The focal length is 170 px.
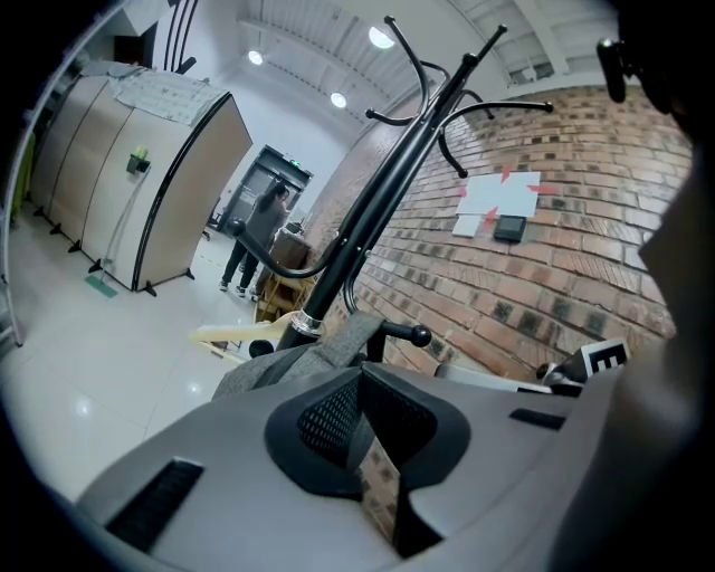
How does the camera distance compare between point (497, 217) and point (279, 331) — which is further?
point (497, 217)

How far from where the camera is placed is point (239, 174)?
3.367 meters

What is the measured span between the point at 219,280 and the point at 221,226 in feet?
8.879

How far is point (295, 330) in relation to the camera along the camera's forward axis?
0.685 ft

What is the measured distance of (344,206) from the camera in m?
1.897

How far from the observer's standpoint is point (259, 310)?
1.741 m

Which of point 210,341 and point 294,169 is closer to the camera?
point 210,341

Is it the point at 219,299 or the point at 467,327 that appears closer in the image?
the point at 467,327

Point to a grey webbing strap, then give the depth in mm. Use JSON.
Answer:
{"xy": [344, 345], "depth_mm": 146}

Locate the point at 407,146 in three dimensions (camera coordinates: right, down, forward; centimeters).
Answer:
(7.1, -20.0, 19.8)

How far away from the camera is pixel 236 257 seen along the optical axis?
70.97 inches

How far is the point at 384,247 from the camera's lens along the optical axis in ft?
2.923

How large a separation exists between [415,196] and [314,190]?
175.32 inches

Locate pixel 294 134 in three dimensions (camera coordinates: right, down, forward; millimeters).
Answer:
(-1781, -4189, 3588)

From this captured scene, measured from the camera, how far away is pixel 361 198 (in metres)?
0.206

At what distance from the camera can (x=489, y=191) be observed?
19.05 inches

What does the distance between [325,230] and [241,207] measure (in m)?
3.309

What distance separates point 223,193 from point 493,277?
5341 mm

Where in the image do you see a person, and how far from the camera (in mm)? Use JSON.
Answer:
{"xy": [259, 229], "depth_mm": 1748}
